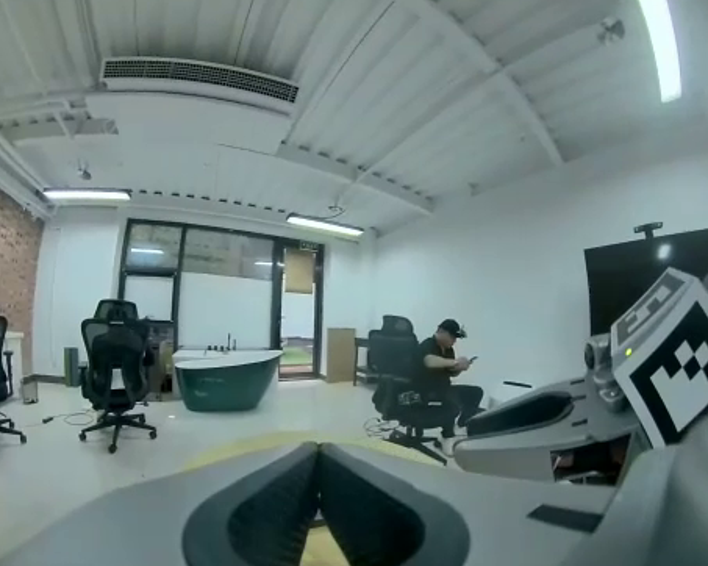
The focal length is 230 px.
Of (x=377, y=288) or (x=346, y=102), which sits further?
(x=377, y=288)

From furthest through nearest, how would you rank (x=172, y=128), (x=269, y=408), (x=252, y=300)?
(x=252, y=300) → (x=269, y=408) → (x=172, y=128)

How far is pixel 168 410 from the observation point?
11.096 feet

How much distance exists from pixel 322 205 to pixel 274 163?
218.2cm

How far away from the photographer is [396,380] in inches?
112.76

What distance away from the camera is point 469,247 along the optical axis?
551.3cm

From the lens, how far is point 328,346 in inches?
281.91

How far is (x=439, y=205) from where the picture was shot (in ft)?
20.774

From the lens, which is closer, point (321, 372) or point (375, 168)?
point (375, 168)

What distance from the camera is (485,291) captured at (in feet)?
16.678

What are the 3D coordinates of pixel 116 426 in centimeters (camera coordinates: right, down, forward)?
(-347.9, 202.7, 203.3)

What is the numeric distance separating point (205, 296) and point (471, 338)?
717.7 cm

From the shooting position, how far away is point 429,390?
303.8 cm

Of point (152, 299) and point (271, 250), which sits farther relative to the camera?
point (271, 250)

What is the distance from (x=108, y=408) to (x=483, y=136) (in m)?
7.463

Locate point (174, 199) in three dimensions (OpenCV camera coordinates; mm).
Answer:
(-4892, -2536, 5430)

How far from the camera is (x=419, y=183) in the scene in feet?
18.865

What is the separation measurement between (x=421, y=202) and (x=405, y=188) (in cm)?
59.9

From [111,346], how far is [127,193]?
3694 millimetres

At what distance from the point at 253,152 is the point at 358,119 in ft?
7.065

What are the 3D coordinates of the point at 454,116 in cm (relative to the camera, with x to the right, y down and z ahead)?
(173.0, -282.1, 359.4)

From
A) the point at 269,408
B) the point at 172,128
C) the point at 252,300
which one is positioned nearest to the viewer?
the point at 172,128

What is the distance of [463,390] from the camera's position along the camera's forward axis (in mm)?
3434
